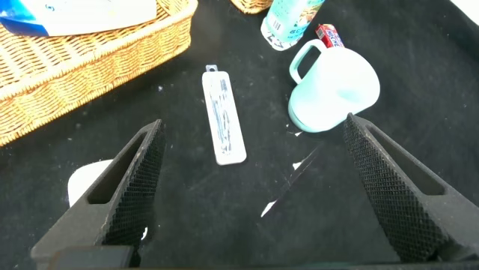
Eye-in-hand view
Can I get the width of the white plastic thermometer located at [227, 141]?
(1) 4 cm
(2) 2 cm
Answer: 1
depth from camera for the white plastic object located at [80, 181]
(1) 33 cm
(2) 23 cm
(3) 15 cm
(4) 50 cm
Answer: 2
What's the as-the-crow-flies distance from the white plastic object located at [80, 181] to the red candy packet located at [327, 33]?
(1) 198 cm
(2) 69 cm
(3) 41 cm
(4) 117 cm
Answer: 3
